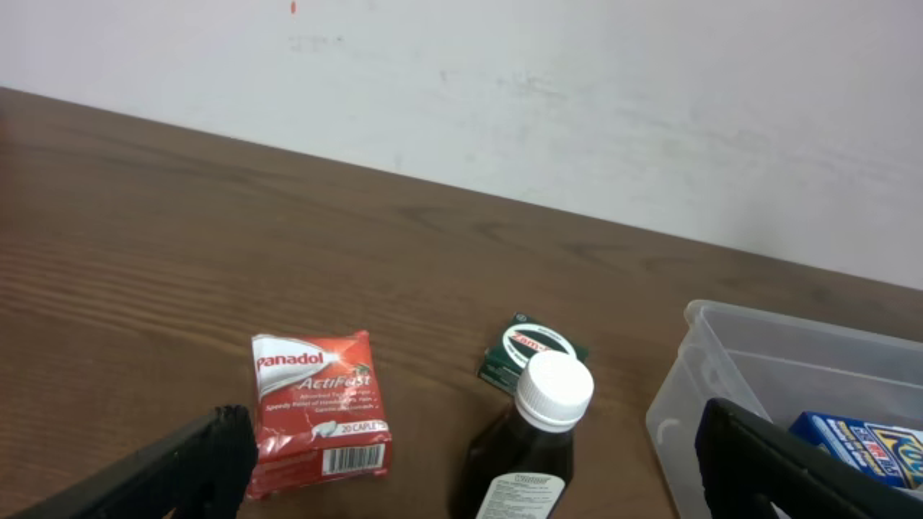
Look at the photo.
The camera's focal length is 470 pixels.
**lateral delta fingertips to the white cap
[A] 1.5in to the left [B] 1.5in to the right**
[B]

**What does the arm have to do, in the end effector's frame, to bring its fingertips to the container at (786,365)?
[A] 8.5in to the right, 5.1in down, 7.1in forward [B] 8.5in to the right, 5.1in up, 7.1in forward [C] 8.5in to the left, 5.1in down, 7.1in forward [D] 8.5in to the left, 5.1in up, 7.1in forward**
[A]

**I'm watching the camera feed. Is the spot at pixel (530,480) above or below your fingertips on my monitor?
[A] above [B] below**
[B]

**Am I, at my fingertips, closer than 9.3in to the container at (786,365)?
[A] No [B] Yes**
[A]

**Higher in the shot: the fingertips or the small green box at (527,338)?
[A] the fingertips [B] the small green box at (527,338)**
[B]

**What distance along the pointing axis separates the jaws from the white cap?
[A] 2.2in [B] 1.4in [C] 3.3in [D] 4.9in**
[C]

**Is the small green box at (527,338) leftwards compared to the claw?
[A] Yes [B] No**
[B]

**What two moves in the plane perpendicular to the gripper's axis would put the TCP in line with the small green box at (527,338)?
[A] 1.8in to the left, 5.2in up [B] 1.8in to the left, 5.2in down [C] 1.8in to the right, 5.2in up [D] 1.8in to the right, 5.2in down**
[D]

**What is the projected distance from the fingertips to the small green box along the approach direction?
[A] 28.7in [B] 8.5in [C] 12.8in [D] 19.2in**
[B]

